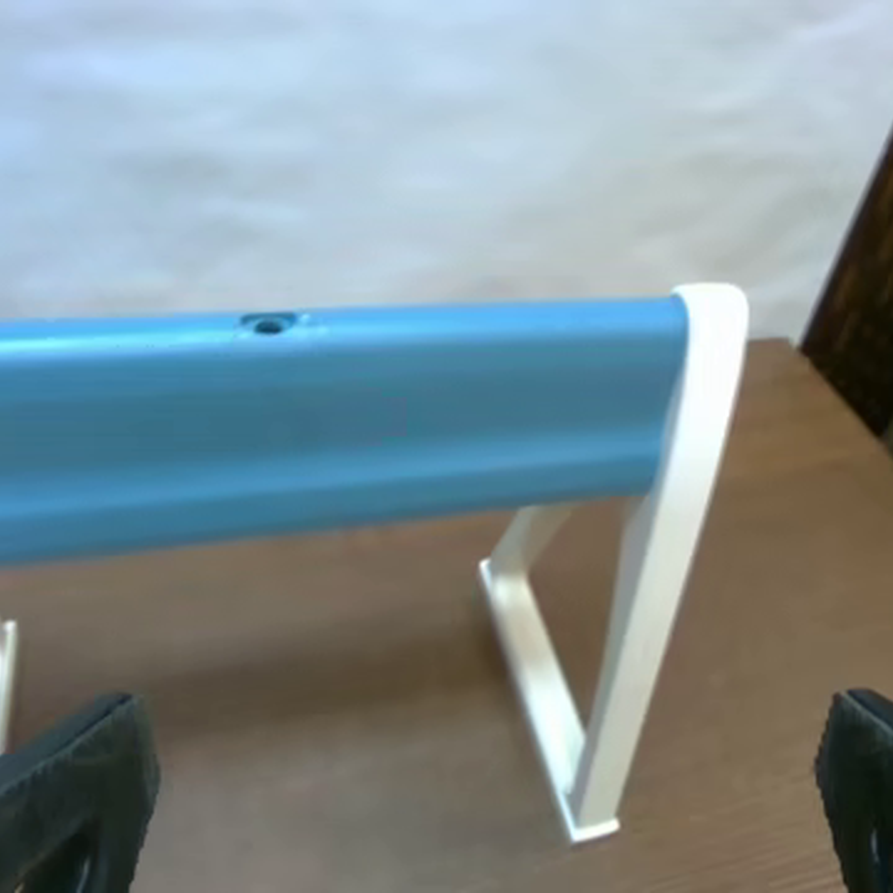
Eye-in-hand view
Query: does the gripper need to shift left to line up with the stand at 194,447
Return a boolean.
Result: true
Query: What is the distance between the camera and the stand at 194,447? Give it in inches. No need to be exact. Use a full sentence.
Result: The distance from the camera to the stand at 194,447 comes out to 9 inches.
